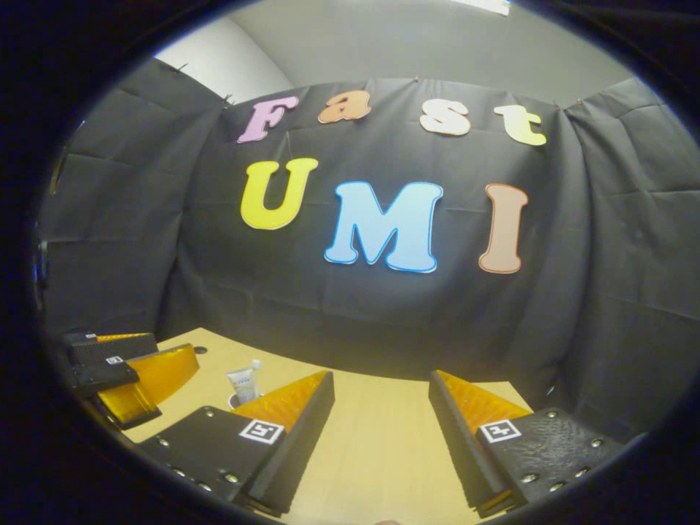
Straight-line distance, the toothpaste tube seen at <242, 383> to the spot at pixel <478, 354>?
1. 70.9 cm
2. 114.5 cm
1
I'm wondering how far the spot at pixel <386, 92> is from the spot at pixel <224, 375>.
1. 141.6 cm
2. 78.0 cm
1
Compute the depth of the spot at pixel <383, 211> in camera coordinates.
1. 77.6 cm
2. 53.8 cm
1
